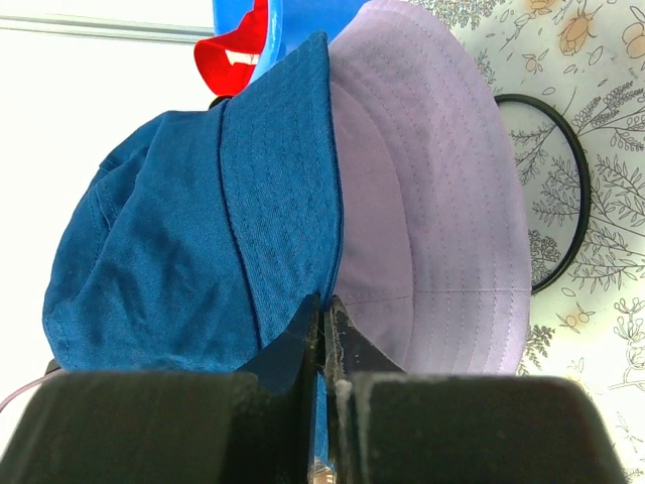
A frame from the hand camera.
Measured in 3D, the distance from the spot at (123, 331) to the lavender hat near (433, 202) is 14.6 cm.
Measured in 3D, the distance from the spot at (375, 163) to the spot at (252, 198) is 5.3 cm.
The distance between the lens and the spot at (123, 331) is 17.1 cm.
